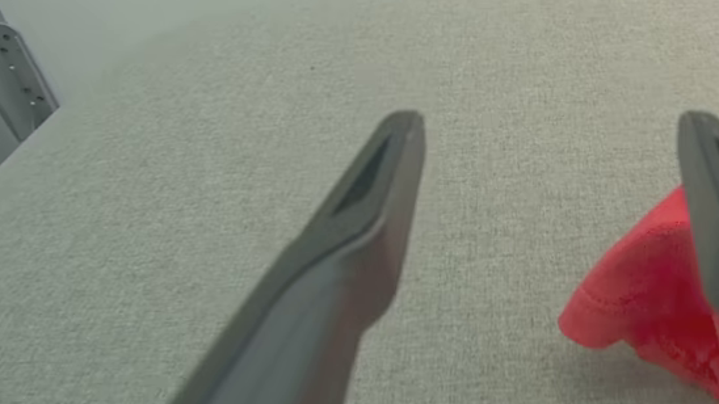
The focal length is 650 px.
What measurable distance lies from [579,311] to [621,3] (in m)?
0.28

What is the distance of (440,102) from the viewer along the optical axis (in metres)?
0.33

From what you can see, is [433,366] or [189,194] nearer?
[433,366]

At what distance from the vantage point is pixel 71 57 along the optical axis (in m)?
0.92

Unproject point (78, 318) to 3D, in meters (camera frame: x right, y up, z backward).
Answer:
(-0.105, -0.043, -0.288)

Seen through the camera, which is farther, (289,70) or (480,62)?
(289,70)

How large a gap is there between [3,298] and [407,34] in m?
0.24

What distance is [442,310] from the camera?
239mm

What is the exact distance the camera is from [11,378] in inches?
10.83

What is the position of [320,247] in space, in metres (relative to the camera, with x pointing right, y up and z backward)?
(-0.004, -0.005, -0.084)

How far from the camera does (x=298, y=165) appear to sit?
0.32 metres

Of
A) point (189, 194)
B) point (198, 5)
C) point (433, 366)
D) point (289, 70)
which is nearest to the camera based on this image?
point (433, 366)

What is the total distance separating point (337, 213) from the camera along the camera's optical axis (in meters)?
0.09

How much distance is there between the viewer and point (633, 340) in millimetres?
195

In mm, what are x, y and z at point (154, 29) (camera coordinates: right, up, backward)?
(-254, 220, -865)

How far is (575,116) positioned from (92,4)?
0.74 m

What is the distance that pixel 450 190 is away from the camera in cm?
28.0

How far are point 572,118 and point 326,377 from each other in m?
0.25

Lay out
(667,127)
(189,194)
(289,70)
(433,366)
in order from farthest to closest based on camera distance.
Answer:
(289,70), (189,194), (667,127), (433,366)

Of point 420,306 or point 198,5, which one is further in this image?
point 198,5

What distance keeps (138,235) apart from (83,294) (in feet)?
0.10

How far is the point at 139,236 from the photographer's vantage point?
315 millimetres

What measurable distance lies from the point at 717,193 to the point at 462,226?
185mm
